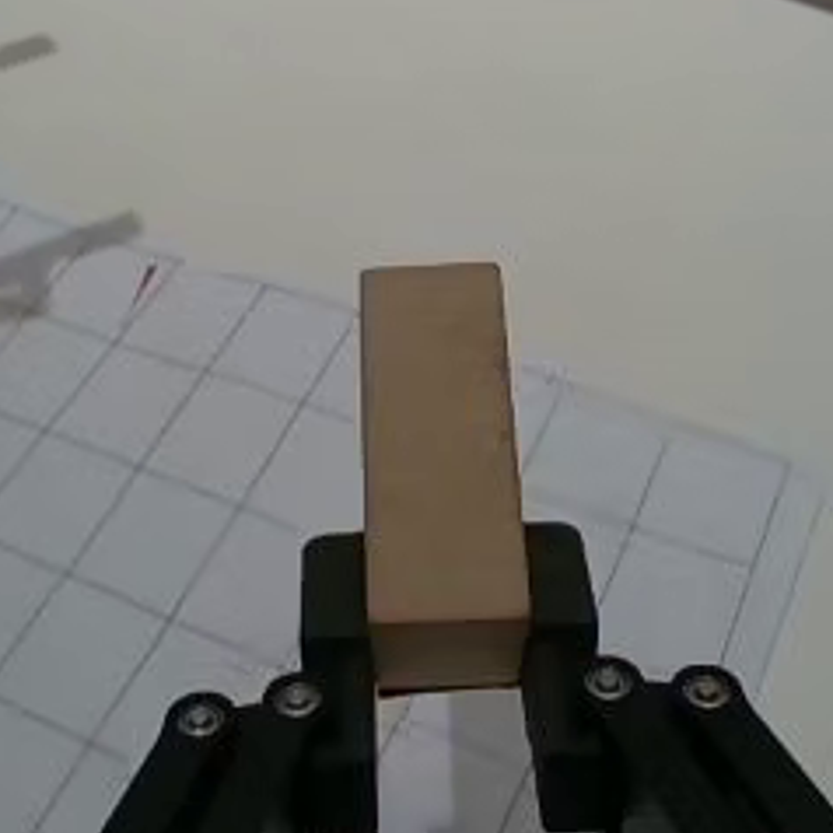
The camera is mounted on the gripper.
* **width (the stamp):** 1.8 cm
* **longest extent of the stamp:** 5.0 cm
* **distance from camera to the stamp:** 16.2 cm
